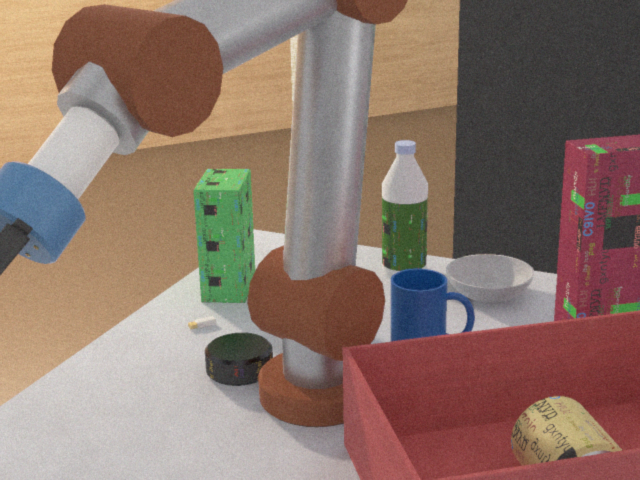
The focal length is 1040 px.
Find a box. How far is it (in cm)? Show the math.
Pixel: (225, 235)
Edges: (221, 169), (228, 302)
Span in pixels = sqrt((228 - 221)**2 + (302 - 169)**2) = 133 px
True span ~ 19.3 cm
Distance = focal length * true span / span in pixels = 1040 * 19.3 / 133 = 150.9 cm
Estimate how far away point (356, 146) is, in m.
1.129
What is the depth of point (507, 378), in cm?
116.6
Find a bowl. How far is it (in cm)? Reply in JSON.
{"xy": [489, 277], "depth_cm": 155.2}
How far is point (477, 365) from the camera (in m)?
1.151
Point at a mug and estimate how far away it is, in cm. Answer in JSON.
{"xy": [422, 305], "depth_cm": 129.6}
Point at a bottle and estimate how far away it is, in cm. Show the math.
Pixel: (404, 213)
Edges: (382, 209), (427, 209)
Span in pixels = 427 - 382 = 45 px
True span ~ 6.6 cm
Distance = focal length * true span / span in pixels = 1040 * 6.6 / 45 = 152.5 cm
